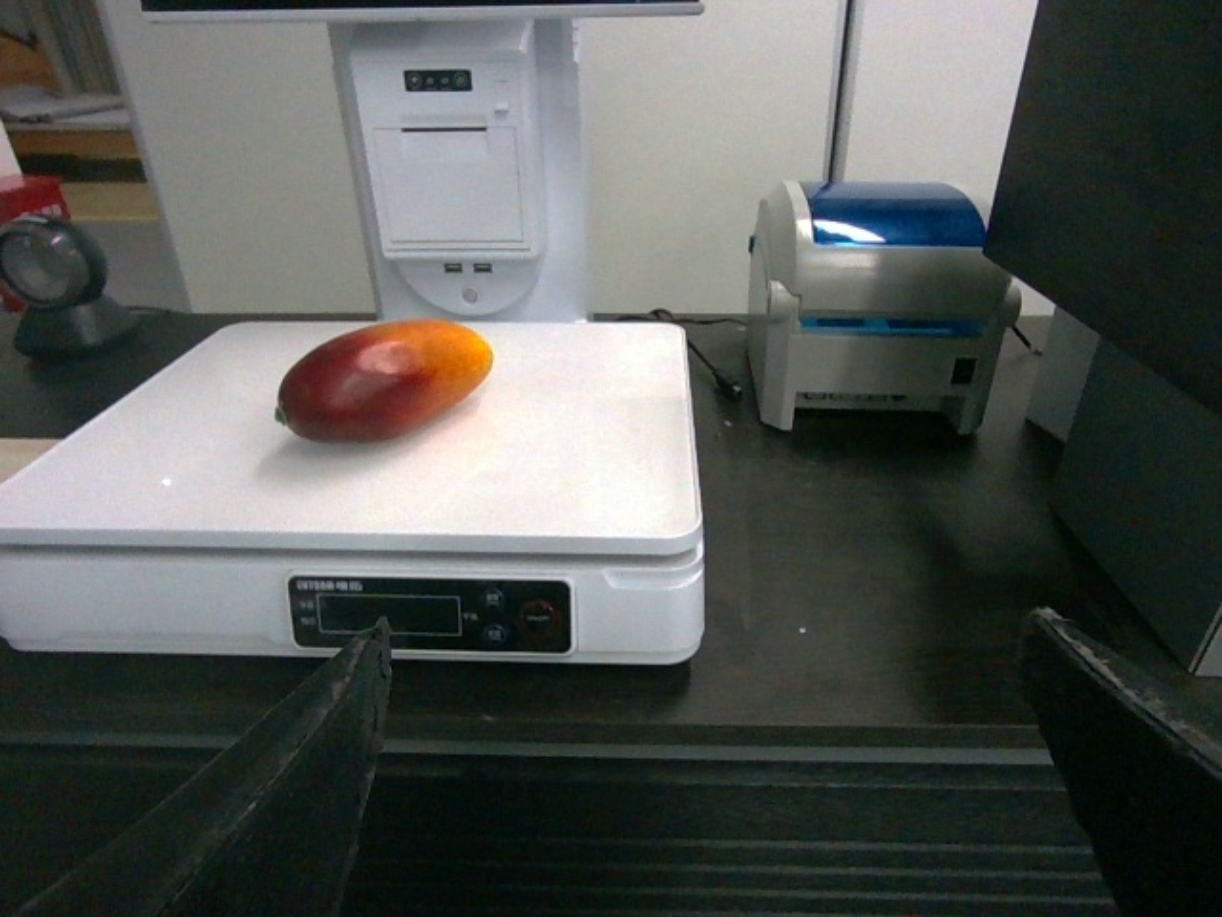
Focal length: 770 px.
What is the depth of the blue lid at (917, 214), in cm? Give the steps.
Actual size ≈ 11.7 cm
Edges: (812, 213), (978, 215)
Apparent size = √((978 - 812)² + (215 - 213)²) = 166 px
Distance from the camera = focal length · actual size / apparent size = 770 · 11.7 / 166 = 54.3 cm
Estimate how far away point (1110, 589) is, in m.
0.439
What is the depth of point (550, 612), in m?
0.352
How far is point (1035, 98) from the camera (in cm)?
40.3
